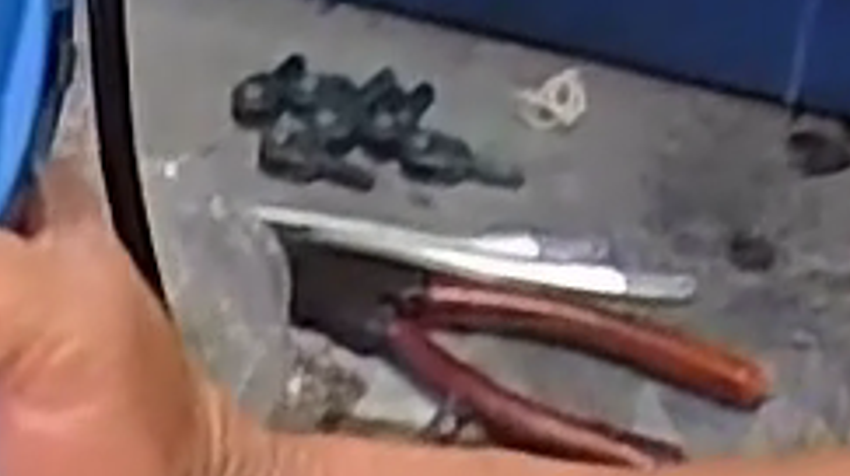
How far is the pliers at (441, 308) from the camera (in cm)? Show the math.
Edges: (289, 287), (763, 400)
True size across the line of sight ≈ 12.4 cm
Size in pixels = √((763 - 289)² + (400 - 287)²) = 487 px
Focal length ≈ 2040 px
Distance from the camera = focal length × true size / size in pixels = 2040 × 12.4 / 487 = 51.9 cm
